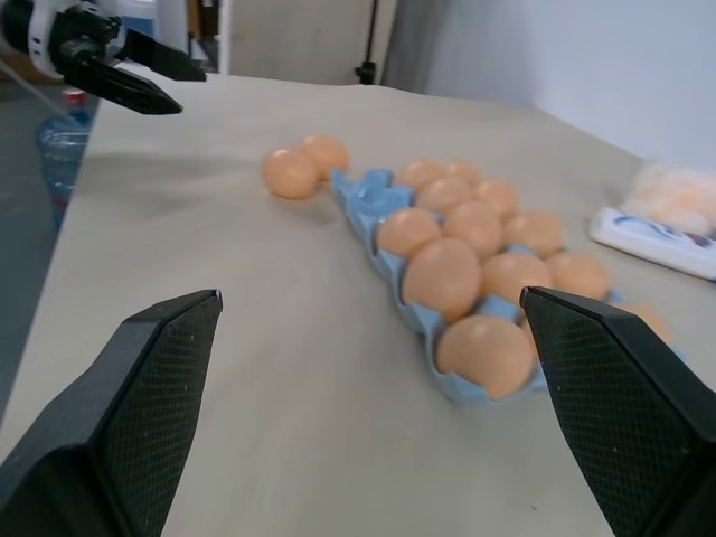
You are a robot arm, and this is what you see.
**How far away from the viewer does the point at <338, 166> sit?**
41.2 centimetres

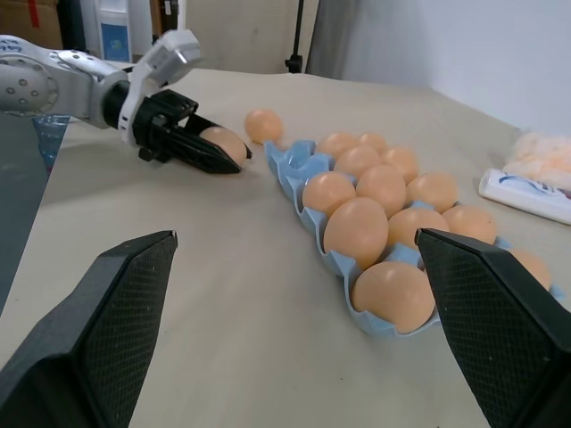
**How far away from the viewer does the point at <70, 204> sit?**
27.3 centimetres

